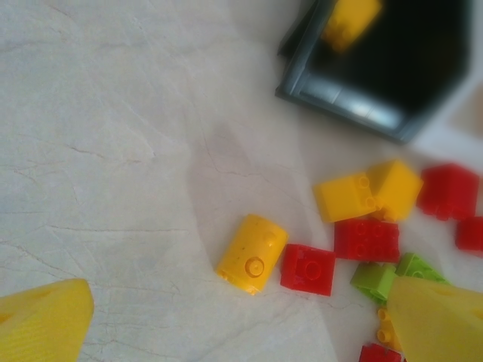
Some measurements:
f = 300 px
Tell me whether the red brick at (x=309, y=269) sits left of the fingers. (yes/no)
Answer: no
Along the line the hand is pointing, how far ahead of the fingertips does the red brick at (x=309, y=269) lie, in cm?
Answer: 9 centimetres
